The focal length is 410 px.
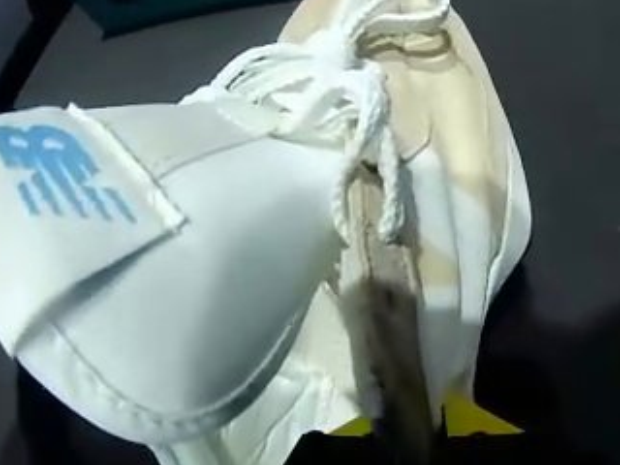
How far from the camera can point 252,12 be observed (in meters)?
0.365

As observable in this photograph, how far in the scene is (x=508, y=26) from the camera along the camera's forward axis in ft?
0.827

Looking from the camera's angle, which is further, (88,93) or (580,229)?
(88,93)

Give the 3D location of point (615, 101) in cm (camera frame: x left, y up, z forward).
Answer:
(-19.2, 9.0, 20.4)

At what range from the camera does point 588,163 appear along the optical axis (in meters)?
0.202

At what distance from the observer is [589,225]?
19.2cm

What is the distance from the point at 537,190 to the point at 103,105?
1.483 feet

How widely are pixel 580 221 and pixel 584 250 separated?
0.058 feet

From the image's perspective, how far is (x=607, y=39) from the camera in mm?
218

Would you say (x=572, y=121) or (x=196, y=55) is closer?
(x=572, y=121)

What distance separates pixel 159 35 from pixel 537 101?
0.409 m

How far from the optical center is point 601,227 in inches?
7.42

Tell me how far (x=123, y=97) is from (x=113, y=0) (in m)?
0.141

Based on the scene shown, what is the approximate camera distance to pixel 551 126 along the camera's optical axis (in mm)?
218

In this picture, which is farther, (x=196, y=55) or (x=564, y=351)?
(x=196, y=55)

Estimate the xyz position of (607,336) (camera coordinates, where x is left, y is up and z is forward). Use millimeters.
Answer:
(-154, -56, 171)

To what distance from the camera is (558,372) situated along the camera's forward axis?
0.582 ft

